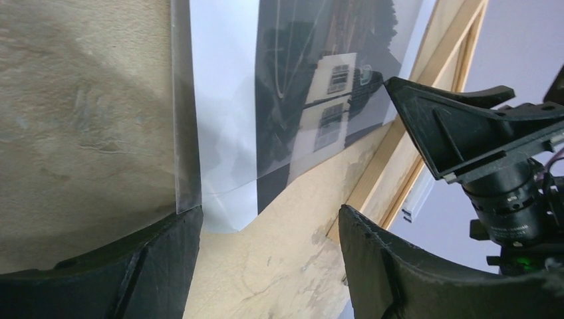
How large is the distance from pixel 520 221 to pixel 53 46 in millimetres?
346

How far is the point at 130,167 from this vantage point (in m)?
0.12

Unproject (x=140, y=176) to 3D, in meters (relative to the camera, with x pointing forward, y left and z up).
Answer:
(0.122, 0.062, -0.006)

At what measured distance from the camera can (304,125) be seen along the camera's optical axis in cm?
20.0

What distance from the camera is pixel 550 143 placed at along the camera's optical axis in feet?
0.71

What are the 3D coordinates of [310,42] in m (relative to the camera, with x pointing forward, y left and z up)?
(0.165, -0.014, 0.070)

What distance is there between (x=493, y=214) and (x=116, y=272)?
1.019 feet

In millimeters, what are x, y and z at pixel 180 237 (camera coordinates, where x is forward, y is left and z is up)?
(114, 42, -30)

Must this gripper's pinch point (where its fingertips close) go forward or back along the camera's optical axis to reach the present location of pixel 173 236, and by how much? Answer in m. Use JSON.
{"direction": "back", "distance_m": 0.042}

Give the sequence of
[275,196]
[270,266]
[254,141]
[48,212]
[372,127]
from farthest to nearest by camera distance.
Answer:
[372,127] > [270,266] > [275,196] > [254,141] > [48,212]

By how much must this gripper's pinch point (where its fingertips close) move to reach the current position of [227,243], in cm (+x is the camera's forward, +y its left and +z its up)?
(4.8, 3.3, -3.2)

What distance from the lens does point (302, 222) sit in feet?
0.94

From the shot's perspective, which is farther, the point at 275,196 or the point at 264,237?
the point at 264,237

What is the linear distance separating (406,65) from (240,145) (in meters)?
0.24

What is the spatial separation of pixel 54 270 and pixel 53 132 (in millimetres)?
46

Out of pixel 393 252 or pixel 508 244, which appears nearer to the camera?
pixel 393 252

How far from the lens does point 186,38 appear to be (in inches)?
4.29

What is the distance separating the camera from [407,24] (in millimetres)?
266

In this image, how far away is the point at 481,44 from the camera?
602 millimetres

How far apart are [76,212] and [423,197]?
79.4 centimetres

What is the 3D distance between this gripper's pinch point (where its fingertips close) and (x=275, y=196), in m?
0.07

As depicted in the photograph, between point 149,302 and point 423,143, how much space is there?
0.763ft

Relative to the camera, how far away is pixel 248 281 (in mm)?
248

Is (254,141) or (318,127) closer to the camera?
(254,141)

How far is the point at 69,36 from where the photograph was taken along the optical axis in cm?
8.3

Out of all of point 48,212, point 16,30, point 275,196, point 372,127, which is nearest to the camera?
point 16,30

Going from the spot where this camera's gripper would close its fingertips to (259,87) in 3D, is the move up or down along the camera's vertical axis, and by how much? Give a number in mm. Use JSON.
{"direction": "up", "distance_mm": 63}
